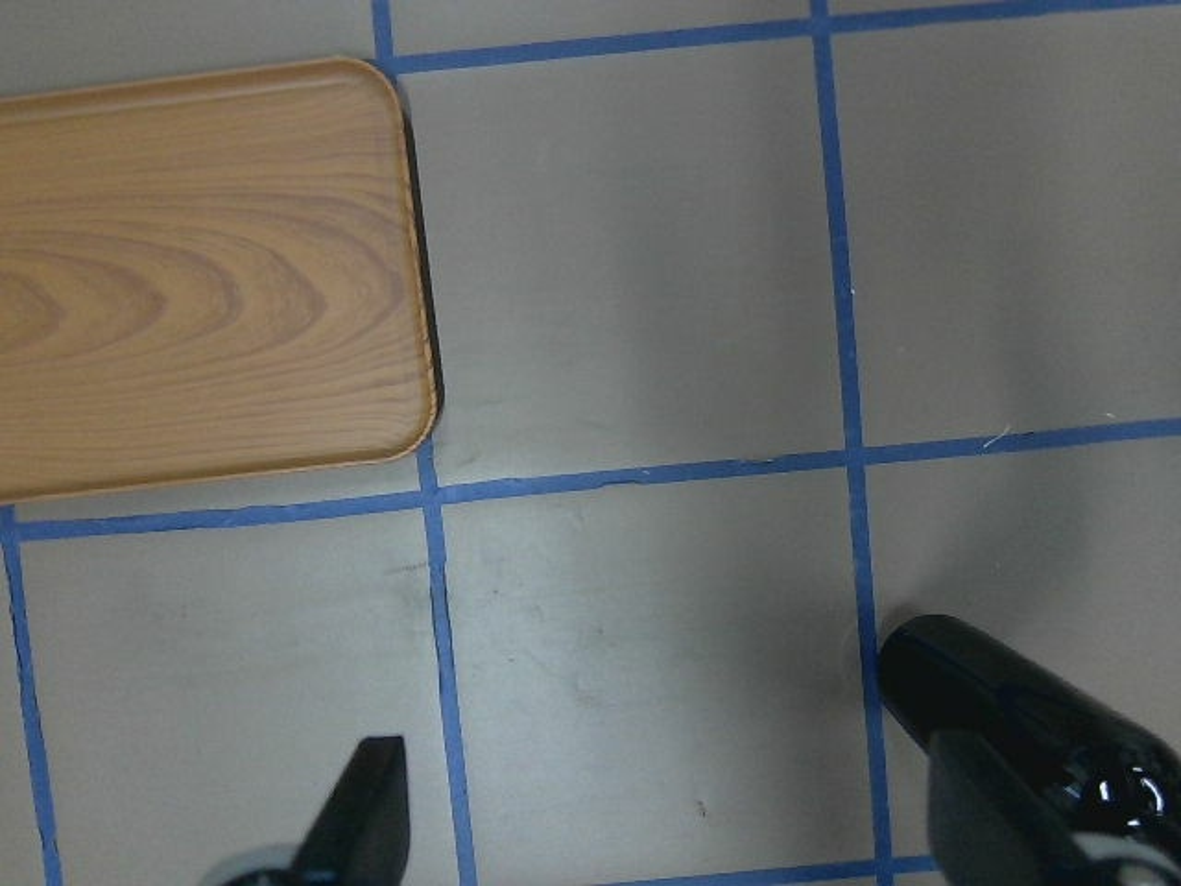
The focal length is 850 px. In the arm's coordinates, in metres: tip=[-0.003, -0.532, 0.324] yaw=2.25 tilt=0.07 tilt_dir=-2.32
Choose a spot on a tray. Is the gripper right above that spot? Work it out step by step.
Tray: pixel (214, 303)
Spot straight below the gripper: (623, 523)
Offset right in the picture ~ -0.228 m
Offset up in the picture ~ 0.127 m
Picture right, in the arm's axes = (cos(yaw), sin(yaw)) = (cos(2.25), sin(2.25)) = (-0.628, 0.778)
Picture up, in the arm's axes = (-sin(yaw), cos(yaw)) = (-0.778, -0.628)
Move = offset right * picture right + offset up * picture up = -0.228 * (-0.628, 0.778) + 0.127 * (-0.778, -0.628) = (0.044, -0.257) m
Goal = tip + move = (-0.003, -0.532) + (0.044, -0.257) = (0.041, -0.789) m
Distance to move = sqrt(0.044**2 + (-0.257)**2) = 0.261 m
Lined up (within 0.02 m)? 0.261 >= 0.02, so no
